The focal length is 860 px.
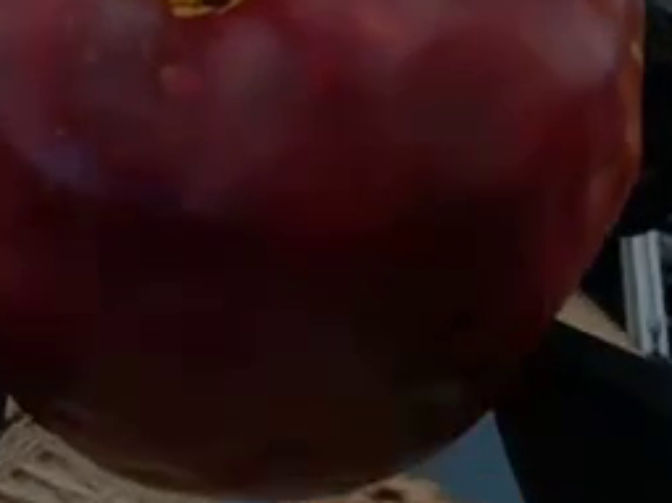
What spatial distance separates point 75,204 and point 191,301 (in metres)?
0.01

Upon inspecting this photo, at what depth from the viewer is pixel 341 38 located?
65 millimetres

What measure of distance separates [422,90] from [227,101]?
0.048 ft

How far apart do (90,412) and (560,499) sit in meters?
0.05

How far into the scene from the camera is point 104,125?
6.3 centimetres

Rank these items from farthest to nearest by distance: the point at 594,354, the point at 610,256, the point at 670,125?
1. the point at 610,256
2. the point at 670,125
3. the point at 594,354

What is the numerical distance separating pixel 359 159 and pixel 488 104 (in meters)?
0.01

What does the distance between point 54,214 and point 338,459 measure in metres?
0.04

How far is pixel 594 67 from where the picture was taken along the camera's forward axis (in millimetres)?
73

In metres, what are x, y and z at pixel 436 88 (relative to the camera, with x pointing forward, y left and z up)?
(0.066, -0.007, 0.012)

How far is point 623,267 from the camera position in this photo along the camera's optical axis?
71.8 centimetres

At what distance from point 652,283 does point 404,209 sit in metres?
0.68

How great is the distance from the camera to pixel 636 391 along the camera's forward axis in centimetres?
8.8

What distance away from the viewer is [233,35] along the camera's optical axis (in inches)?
2.54

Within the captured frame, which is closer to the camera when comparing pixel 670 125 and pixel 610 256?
pixel 670 125

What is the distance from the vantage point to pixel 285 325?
0.07 meters

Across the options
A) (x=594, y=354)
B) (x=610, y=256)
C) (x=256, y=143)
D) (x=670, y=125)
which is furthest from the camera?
(x=610, y=256)

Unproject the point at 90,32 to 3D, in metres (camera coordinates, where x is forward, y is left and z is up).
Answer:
(0.064, 0.019, 0.017)

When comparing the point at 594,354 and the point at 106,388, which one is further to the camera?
the point at 594,354

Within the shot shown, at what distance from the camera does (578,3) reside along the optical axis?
0.07 meters

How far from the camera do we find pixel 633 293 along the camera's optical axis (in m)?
0.71

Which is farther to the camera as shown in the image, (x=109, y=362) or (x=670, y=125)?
(x=670, y=125)

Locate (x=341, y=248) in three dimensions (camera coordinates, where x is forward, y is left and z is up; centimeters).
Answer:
(6.6, 0.0, 0.0)
